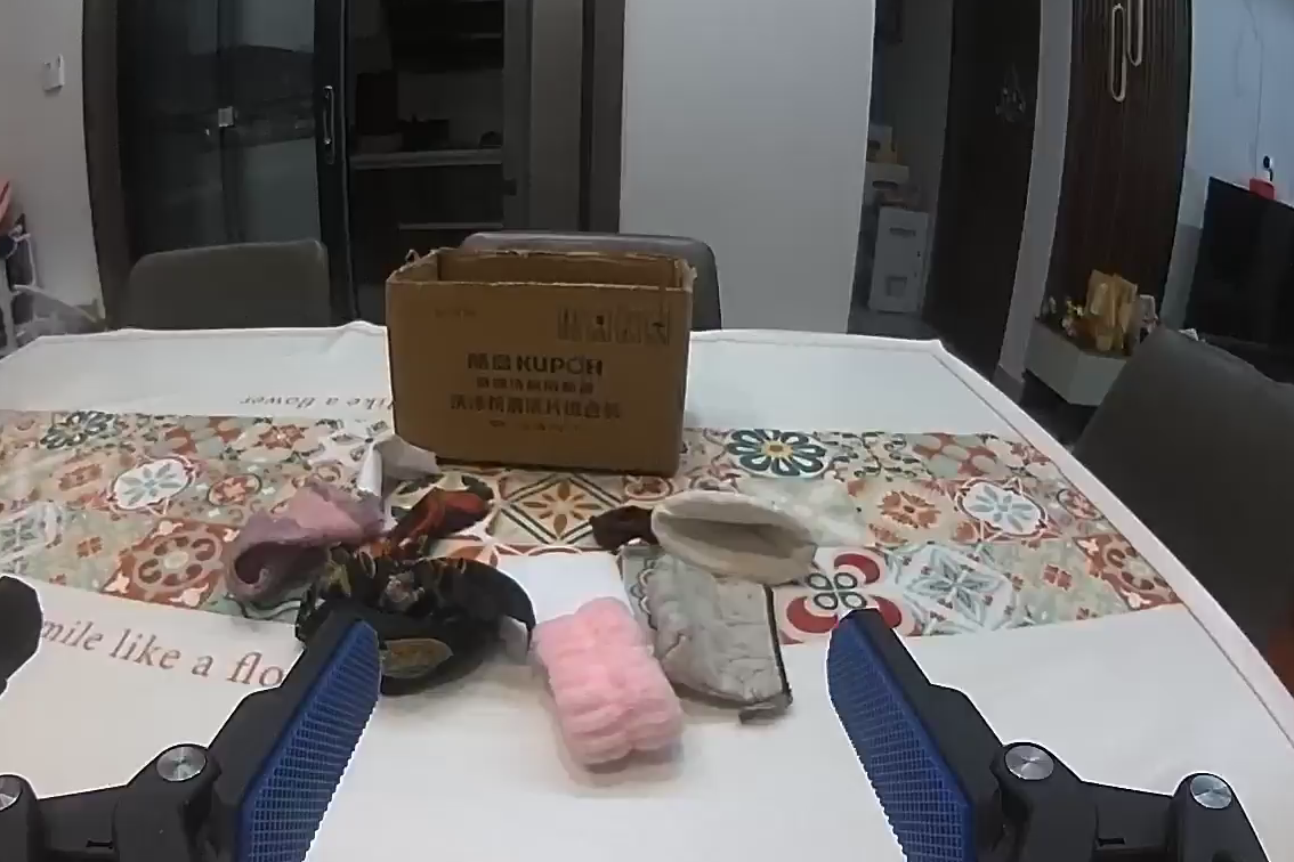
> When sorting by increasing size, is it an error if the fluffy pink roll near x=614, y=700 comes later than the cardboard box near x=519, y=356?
yes
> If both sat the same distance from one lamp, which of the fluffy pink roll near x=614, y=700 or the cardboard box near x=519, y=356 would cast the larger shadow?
the cardboard box
